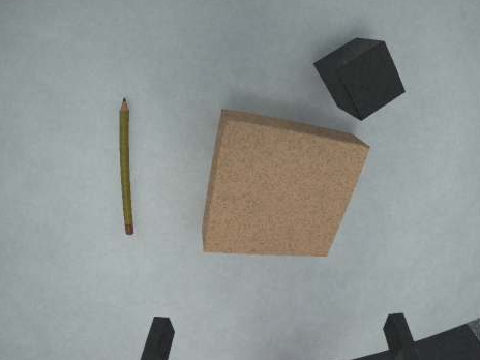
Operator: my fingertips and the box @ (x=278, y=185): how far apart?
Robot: 11.4 cm
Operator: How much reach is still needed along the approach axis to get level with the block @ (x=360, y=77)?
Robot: 11.5 cm
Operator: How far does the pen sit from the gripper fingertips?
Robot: 16.1 cm
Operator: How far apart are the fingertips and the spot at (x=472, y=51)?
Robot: 29.6 cm
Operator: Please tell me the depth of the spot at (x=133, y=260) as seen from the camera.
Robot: 26.1 cm
